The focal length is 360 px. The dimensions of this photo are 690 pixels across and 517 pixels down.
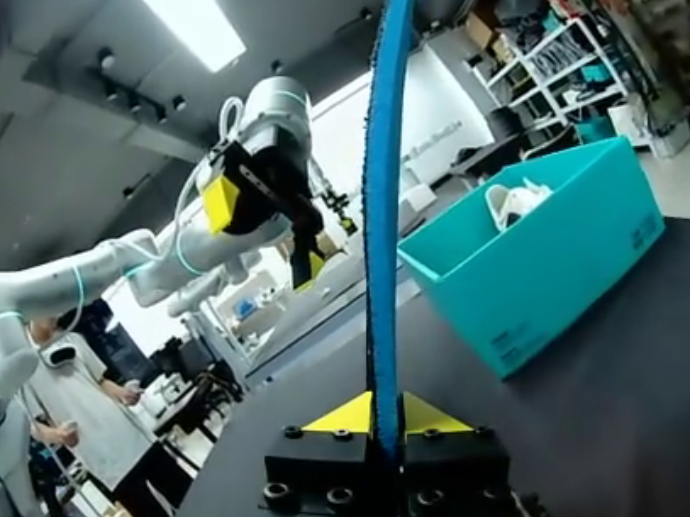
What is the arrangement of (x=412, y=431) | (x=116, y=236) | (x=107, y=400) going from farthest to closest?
(x=116, y=236) → (x=107, y=400) → (x=412, y=431)

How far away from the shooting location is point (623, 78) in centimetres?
203.9

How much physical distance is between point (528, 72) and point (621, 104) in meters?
1.526

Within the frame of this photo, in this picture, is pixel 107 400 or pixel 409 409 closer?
pixel 409 409

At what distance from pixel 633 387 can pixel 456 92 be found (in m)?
5.043

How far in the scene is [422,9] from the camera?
13.507ft

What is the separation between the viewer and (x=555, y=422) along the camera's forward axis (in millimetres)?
240

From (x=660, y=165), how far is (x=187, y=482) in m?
3.785

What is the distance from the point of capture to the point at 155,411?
4.710 m

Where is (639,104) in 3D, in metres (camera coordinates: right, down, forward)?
(2.368, -1.310, 1.969)

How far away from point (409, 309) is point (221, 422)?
4116 millimetres

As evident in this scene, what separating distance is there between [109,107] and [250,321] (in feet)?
10.120

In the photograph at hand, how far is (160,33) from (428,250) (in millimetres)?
3194

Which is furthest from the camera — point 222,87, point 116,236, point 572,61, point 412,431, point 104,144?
point 116,236

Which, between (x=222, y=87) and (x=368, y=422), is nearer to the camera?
(x=368, y=422)

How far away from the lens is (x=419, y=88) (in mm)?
4463

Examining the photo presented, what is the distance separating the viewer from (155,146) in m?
3.523

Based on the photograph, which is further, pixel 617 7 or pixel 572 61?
pixel 572 61

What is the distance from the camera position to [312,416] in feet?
1.946

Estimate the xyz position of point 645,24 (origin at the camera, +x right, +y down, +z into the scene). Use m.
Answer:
(2.496, -2.091, 1.728)

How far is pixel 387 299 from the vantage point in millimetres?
84

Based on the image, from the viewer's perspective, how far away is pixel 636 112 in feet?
6.758

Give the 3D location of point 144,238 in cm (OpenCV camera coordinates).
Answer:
(-45.2, -4.6, 71.0)
